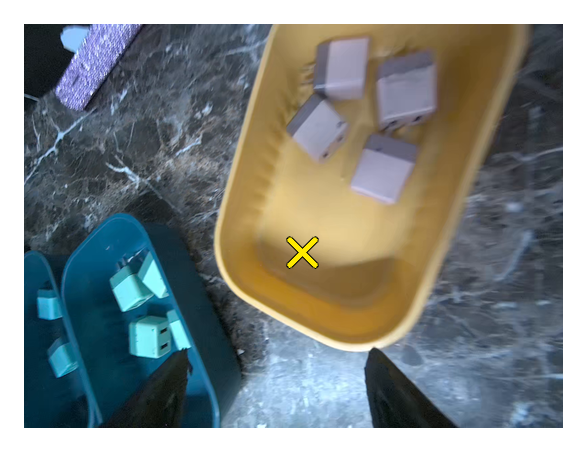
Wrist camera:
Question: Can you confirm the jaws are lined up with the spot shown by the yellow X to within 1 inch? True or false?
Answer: False.

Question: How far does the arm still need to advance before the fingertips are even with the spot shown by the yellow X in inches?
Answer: 5.5

